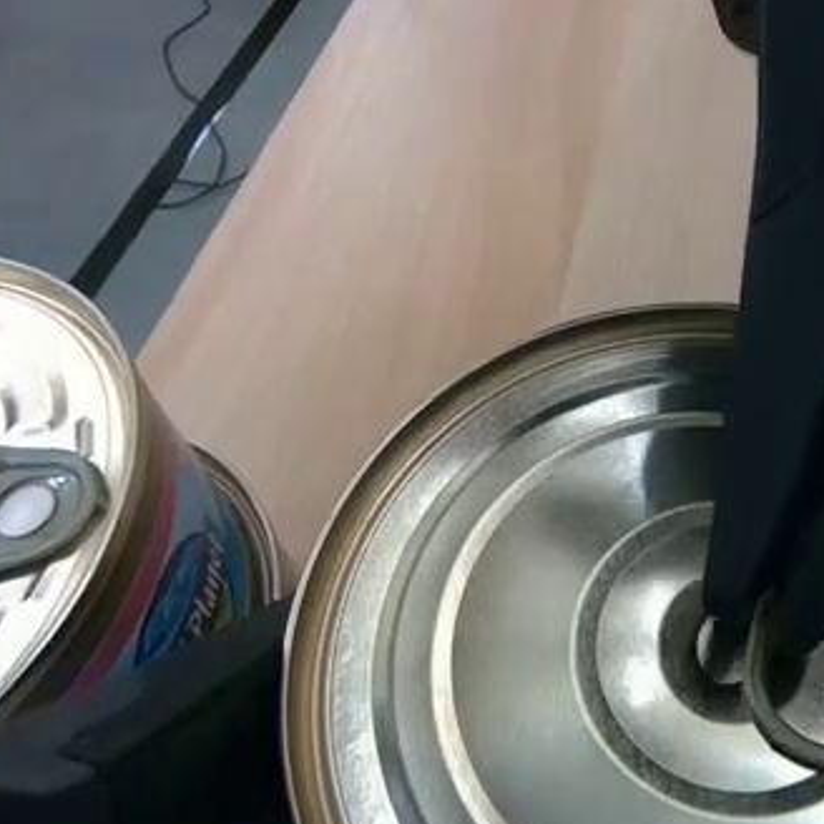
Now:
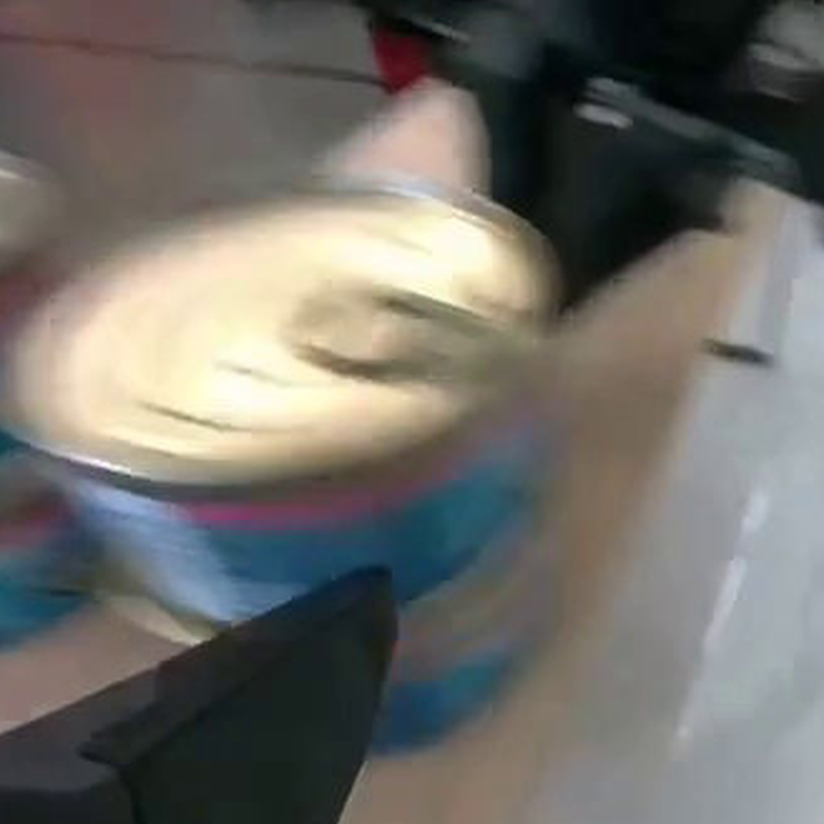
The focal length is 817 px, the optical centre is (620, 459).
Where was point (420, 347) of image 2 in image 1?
moved
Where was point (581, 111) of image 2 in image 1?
moved
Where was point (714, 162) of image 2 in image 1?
moved
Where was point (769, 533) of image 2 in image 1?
out of view
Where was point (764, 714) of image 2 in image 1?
out of view
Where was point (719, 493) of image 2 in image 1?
hidden
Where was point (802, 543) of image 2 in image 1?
out of view
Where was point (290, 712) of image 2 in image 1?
on the gripper
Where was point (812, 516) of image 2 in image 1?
out of view
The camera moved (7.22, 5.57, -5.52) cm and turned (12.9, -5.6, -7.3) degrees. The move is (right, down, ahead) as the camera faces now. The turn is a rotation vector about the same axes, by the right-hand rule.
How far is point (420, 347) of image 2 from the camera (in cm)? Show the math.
Same point in image 1: it moved, so can't triangulate
Estimated depth ≈ 13.8 cm
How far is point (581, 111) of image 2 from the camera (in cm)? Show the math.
Same point in image 1: it moved, so can't triangulate
Estimated depth ≈ 19.2 cm
